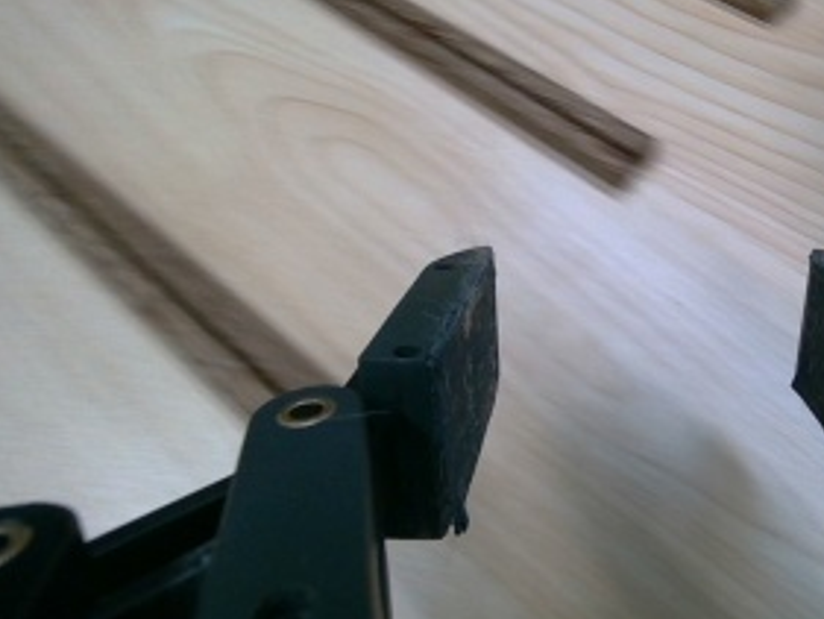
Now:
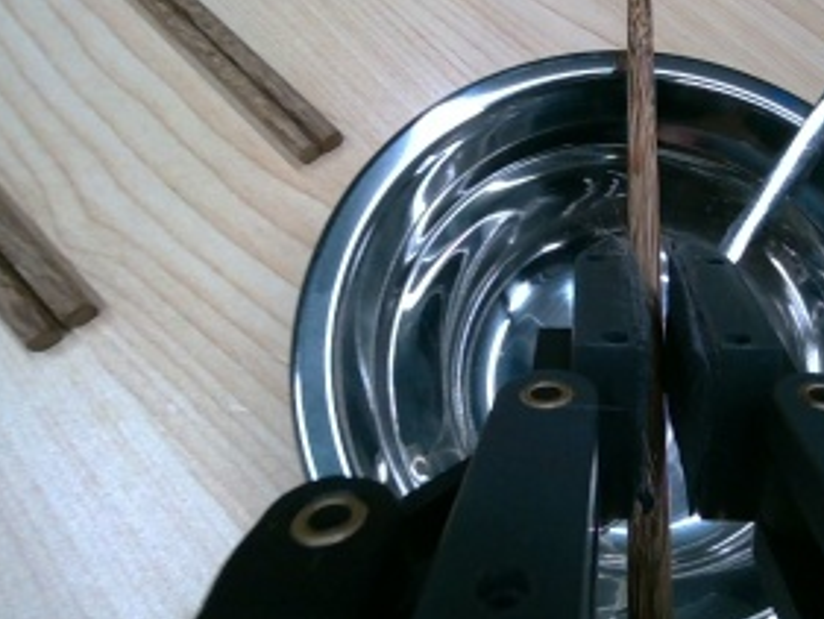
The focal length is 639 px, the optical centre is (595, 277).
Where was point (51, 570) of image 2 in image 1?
[728, 371]
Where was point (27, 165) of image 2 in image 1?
[531, 52]
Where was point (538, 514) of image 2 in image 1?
on the gripper
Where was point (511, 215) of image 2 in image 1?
moved
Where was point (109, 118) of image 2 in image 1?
[581, 10]
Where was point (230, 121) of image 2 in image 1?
[686, 0]
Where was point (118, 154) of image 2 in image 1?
[603, 34]
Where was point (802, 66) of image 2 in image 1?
out of view
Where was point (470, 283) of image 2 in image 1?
moved
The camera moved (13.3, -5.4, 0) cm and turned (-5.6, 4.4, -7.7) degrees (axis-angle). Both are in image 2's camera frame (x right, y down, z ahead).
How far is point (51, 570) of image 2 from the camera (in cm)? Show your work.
Match in image 1: (728, 371)
Lens distortion: small
Corrected for the turn = (728, 371) rotated by (5.6, -4.4, 7.7) degrees = (667, 321)
Shift in x = 667 - 51 = 616 px
Pixels from centre = 667 - 595 = 72 px
Depth = (focal length * move right - pixels from centre * move ahead) / shift = (639 * 13.3 - 72 * 0) / 616 = (8498.7 - 0) / 616 = 8498.7 / 616 = 13.8 cm
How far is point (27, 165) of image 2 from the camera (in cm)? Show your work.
Match in image 1: (531, 52)
Lens distortion: small
Corrected for the turn = (531, 52) rotated by (5.6, -4.4, 7.7) degrees = (514, -34)
Shift in x = 514 - 27 = 487 px
Pixels from centre = 514 - 595 = -81 px
Depth = (focal length * move right - pixels from centre * move ahead) / shift = (639 * 13.3 - (-81) * 0) / 487 = (8498.7 - 0) / 487 = 8498.7 / 487 = 17.5 cm
